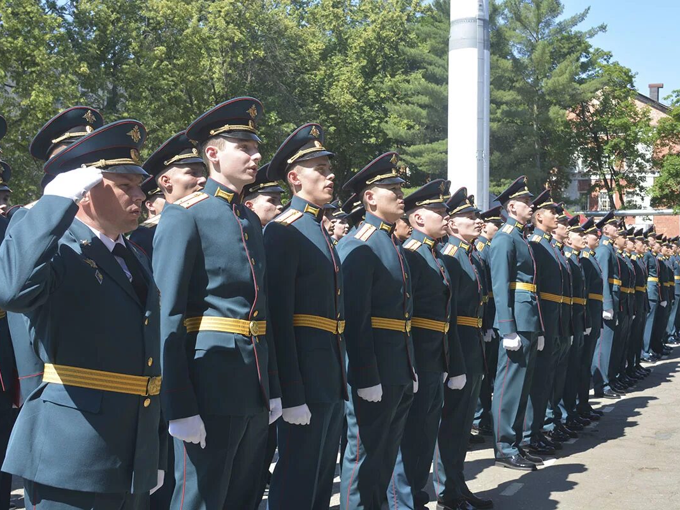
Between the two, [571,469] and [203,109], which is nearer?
[571,469]

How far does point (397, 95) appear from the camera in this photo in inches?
1627

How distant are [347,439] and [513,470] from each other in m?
2.39

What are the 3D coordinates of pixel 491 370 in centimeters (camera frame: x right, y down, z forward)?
(167, 127, 917)

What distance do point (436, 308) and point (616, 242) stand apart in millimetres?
8118

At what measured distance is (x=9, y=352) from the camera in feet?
15.4

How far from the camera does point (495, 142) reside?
38.1 metres

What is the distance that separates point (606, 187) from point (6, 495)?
5164 cm

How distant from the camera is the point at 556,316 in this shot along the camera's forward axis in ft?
25.6

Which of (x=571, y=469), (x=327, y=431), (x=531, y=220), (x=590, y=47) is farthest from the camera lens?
(x=590, y=47)

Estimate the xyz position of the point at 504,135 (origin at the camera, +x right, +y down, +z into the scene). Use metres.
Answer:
(7.39, -5.37, 37.47)

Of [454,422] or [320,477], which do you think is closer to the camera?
[320,477]

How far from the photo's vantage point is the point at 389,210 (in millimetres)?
5335

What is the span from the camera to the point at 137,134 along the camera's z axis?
3.32 metres

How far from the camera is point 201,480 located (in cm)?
358

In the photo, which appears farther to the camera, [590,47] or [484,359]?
[590,47]

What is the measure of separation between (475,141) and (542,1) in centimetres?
3167

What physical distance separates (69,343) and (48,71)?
2245 centimetres

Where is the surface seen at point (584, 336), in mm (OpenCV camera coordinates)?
(2796, 938, 9537)

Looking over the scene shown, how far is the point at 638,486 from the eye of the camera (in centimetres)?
675

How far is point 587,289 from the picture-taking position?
10112mm

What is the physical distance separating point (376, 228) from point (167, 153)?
137cm

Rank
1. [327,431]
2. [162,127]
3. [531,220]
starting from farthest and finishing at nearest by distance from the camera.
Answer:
1. [162,127]
2. [531,220]
3. [327,431]
